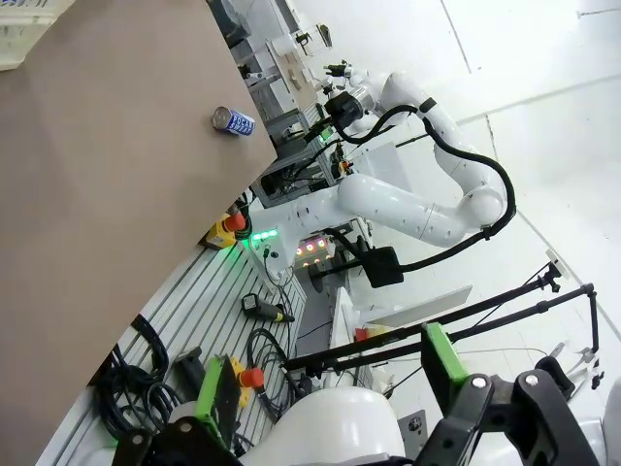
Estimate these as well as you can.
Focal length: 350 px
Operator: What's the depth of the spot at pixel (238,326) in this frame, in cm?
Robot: It's roughly 82.8 centimeters from the lens.
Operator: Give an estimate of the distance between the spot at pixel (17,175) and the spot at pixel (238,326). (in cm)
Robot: They're about 63.7 centimeters apart.
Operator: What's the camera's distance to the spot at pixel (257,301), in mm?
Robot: Its depth is about 900 millimeters.
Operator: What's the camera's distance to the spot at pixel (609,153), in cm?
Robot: The spot at pixel (609,153) sits about 382.1 centimeters away.
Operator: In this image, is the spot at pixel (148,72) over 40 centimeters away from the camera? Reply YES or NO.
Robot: YES
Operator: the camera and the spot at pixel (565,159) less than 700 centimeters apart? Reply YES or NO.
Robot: YES
